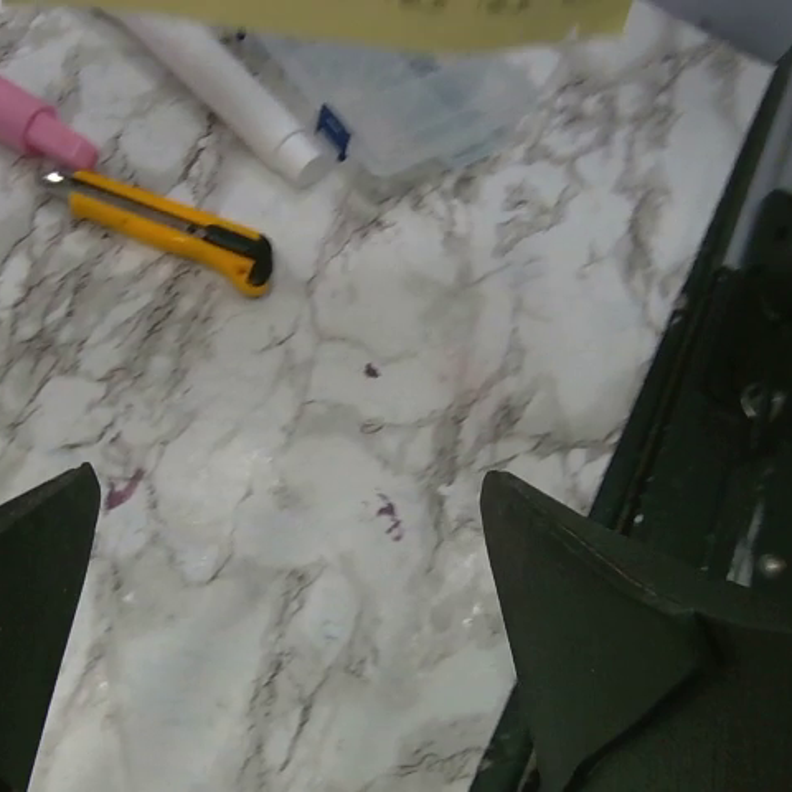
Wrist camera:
Which way, and how far, should the hand shift sideways to be centered on the yellow-and-black cutter, in centimeters? Return JSON. Use signs: + is right. -> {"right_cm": -6.6}
How far does the hand have to reach forward to get level with the yellow-and-black cutter, in centimeters? Return JSON. -> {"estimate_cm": 22.8}
